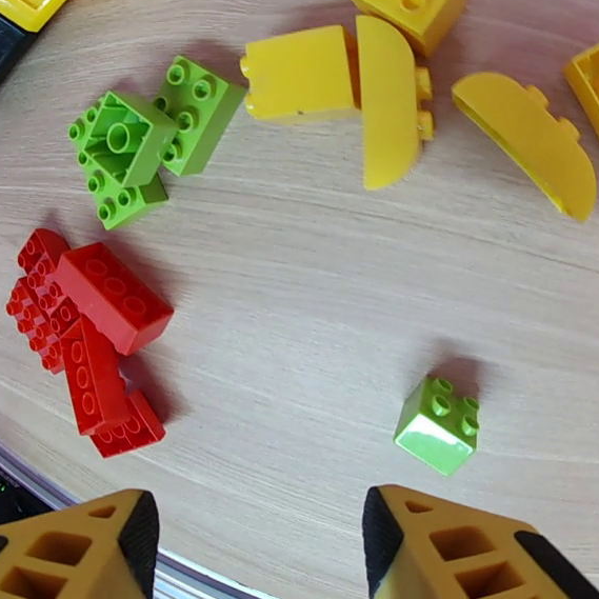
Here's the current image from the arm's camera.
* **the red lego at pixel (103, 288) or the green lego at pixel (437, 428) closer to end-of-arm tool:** green lego
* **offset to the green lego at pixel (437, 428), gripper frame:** right: 6.9 cm / down: 3.4 cm / forward: 5.6 cm
